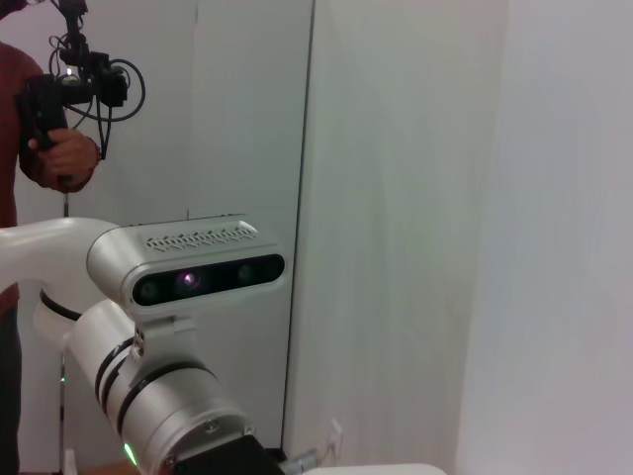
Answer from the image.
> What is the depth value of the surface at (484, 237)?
0.78 meters
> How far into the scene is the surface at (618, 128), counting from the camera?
0.58 meters
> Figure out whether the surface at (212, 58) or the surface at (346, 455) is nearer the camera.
the surface at (346, 455)
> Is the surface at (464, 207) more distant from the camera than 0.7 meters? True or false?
true
